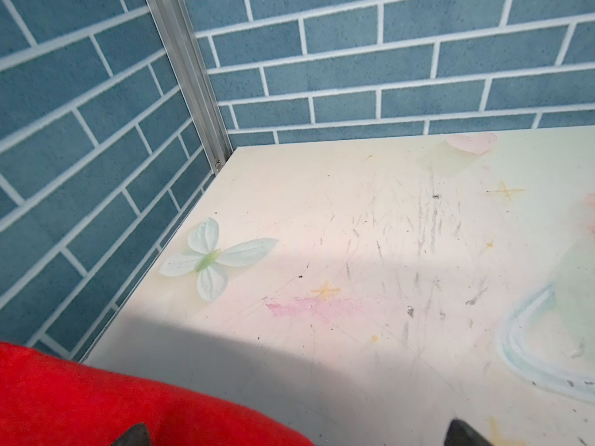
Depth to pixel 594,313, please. 0.185m
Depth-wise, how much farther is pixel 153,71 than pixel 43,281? 0.122m
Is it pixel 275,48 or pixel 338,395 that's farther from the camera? pixel 275,48
